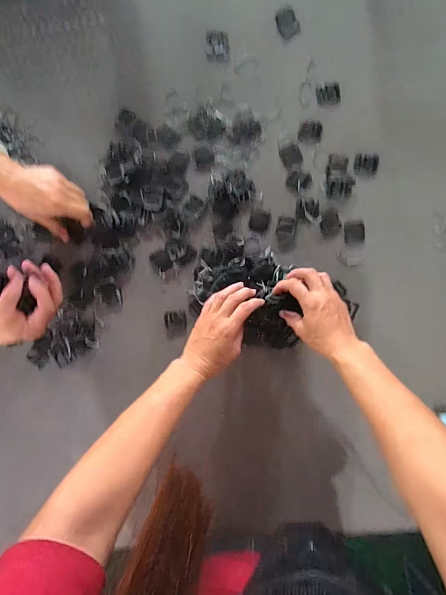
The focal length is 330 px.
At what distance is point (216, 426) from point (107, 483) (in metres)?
0.26

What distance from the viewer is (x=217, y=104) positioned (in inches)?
20.41

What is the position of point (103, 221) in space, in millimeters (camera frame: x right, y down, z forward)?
(-192, -122, 528)

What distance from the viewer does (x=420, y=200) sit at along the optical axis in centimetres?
50.6

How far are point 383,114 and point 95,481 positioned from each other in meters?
0.61

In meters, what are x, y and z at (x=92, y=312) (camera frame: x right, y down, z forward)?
(-0.216, 0.024, 0.542)

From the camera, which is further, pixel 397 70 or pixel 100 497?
pixel 397 70

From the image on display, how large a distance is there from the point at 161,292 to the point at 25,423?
32.9 centimetres

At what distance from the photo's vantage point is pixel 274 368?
537mm

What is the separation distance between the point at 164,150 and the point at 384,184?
0.35m

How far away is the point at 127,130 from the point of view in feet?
1.73

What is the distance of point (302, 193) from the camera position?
0.52 metres

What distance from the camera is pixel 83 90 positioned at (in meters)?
0.53

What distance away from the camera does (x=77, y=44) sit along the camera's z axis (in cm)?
53.3

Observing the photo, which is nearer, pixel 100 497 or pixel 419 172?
pixel 100 497

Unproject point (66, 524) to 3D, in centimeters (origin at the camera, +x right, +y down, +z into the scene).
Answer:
(-12.6, 18.2, 26.3)

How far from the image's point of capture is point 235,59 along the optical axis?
0.52 m

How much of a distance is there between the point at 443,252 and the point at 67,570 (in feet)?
1.94

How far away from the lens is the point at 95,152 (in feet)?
1.75

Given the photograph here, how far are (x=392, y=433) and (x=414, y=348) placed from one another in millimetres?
230
